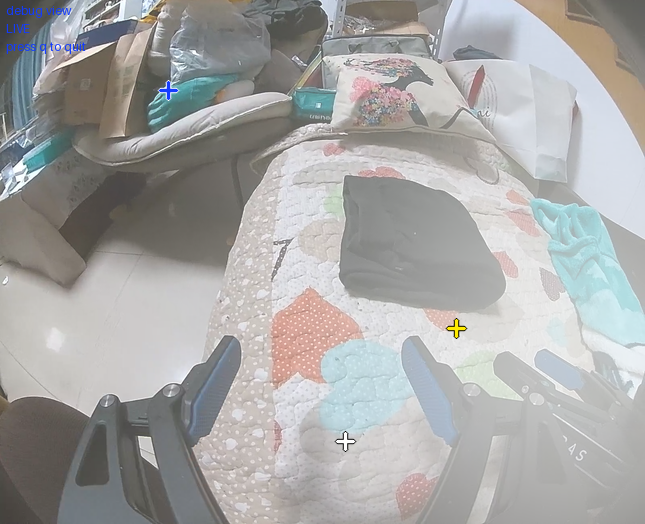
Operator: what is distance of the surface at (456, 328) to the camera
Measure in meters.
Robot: roughly 0.233 m
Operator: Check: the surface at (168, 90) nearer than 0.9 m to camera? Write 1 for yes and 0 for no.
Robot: 1
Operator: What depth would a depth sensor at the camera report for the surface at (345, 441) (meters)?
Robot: roughly 0.157 m
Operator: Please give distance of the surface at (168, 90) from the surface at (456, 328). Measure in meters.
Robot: roughly 0.723 m
